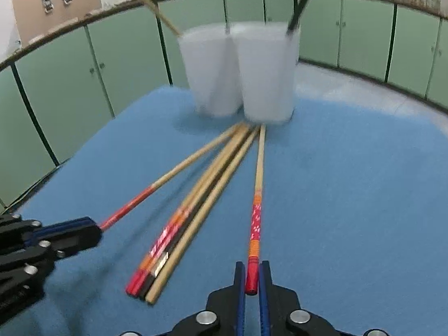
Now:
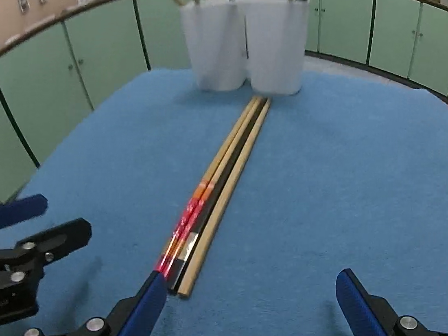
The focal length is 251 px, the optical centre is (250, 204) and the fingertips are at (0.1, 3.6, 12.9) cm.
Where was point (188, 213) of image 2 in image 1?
[163, 236]
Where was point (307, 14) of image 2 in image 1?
[295, 46]
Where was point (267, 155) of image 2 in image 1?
[245, 185]
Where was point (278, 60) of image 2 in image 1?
[269, 91]
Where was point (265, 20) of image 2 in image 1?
[256, 53]
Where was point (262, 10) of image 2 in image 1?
[252, 43]
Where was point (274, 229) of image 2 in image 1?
[237, 256]
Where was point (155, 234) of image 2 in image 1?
[137, 250]
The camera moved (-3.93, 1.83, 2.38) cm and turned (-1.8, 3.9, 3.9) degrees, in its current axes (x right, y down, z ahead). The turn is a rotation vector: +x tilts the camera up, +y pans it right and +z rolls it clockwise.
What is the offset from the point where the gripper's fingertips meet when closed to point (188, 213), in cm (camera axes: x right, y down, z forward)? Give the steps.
Same point in image 1: (163, 236)
Lens distortion: too large to triangulate
Depth ≈ 17.0 cm
Right of the camera = (x − centre x) × depth / focal length = (188 − 250) × 17.0 / 251 = -4.2 cm
Down from the camera = (y − centre y) × depth / focal length = (213 − 204) × 17.0 / 251 = 0.6 cm
Offset = (right, down, depth) − fingertips = (-4.2, 0.6, 17.0) − (0.1, 3.6, 12.9) = (-4.3, -3.0, 4.1) cm
Would closing now pinch that exact spot? no
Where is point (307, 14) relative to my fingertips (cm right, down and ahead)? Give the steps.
Same point in image 1: (295, 46)
Lens distortion: too large to triangulate
Depth ≈ 20.5 cm
Right of the camera ≈ 6.0 cm
Down from the camera ≈ -20.3 cm
Offset = (right, down, depth) − fingertips = (6.0, -20.3, 20.5) − (0.1, 3.6, 12.9) = (5.9, -23.9, 7.6) cm
Would closing now pinch that exact spot? no
